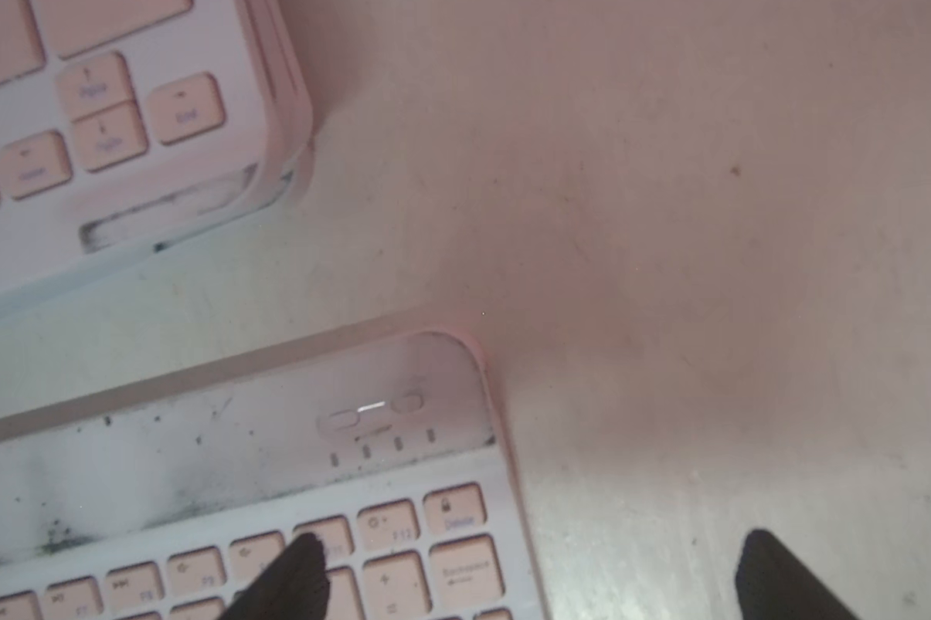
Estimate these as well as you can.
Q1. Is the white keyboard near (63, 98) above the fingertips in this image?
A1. yes

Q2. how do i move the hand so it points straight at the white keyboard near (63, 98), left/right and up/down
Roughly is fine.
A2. left by 9 centimeters, up by 7 centimeters

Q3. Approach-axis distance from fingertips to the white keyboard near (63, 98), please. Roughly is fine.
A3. 4 centimeters

